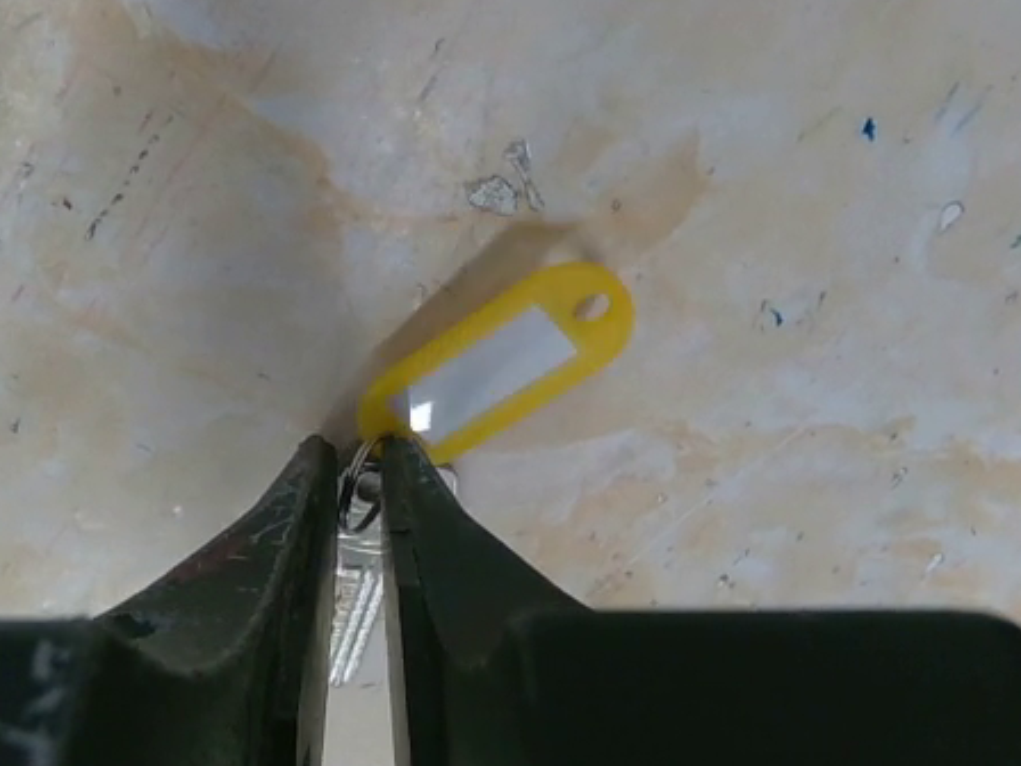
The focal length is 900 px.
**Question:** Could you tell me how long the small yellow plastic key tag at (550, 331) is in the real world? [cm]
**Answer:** 4.6 cm.

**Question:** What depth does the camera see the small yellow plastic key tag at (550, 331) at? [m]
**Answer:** 0.149 m.

